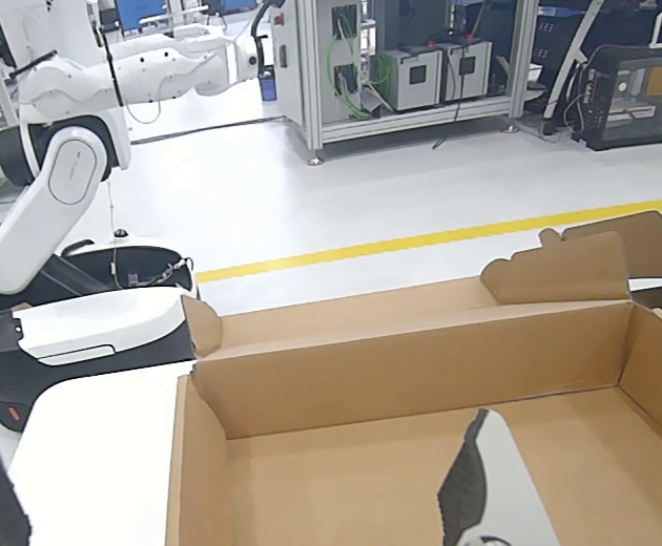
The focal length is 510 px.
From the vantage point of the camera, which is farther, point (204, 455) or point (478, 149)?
point (478, 149)

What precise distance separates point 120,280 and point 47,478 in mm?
1286

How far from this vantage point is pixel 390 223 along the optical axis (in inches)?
91.62

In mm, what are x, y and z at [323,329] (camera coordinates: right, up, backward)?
(-8, -62, -574)

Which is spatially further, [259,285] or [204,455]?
[259,285]

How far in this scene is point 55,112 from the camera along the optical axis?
1008 mm

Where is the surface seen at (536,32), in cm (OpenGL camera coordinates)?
(105.5, 124.5, -319.7)

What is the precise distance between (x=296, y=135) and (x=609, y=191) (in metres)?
1.776

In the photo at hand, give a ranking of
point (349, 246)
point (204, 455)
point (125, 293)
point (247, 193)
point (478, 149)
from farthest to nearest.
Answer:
point (478, 149) → point (247, 193) → point (349, 246) → point (125, 293) → point (204, 455)

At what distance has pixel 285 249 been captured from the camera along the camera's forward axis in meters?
2.185

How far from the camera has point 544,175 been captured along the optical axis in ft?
8.695

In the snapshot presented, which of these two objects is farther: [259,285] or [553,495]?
[259,285]

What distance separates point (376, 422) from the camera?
375 millimetres

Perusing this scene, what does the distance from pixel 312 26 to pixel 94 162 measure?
1.927 meters

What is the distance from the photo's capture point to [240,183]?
9.304 feet

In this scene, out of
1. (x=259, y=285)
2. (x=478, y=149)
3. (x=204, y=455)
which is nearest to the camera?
(x=204, y=455)

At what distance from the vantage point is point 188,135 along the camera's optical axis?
144.85 inches

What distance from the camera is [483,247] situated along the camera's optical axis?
6.913ft

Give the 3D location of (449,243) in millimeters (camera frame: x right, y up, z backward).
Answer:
(444, 104, -2150)

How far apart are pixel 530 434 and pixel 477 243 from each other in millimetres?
1834

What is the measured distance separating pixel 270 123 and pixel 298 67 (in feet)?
2.709

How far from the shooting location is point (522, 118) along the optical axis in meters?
3.486

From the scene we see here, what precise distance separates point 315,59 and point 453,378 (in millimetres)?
2764
